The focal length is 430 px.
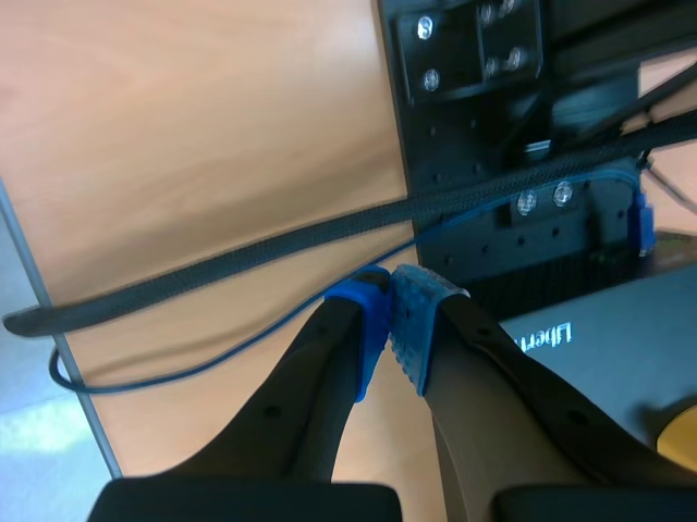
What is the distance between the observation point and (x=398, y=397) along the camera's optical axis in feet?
1.094

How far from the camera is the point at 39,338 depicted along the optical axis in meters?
0.268

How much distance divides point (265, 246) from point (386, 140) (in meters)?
0.109

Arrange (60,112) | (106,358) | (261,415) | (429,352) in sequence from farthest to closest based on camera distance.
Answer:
(106,358)
(60,112)
(429,352)
(261,415)

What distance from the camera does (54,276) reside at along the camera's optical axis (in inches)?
10.09

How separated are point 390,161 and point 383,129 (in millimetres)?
21

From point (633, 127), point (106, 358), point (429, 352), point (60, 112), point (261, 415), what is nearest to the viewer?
point (261, 415)

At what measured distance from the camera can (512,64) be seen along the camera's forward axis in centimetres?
24.4

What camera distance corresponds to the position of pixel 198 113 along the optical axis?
10.10 inches

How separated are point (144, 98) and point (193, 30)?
0.159 feet

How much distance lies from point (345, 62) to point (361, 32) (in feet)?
0.070

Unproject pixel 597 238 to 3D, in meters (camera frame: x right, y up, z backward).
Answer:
(0.195, 0.025, -0.339)

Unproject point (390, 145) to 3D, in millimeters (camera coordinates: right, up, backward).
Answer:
(26, 84, -290)

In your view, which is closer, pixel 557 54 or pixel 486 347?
pixel 486 347

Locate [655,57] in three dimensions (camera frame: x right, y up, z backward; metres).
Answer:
(0.124, 0.087, -0.174)

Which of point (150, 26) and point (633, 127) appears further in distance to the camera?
point (150, 26)

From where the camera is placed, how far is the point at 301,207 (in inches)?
11.16

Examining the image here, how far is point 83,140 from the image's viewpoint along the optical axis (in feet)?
0.803

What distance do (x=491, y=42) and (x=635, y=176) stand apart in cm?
15.8

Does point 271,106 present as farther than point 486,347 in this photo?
Yes

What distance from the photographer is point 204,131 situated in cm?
26.0

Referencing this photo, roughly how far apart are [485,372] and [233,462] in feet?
0.160

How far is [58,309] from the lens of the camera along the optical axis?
24.7 cm
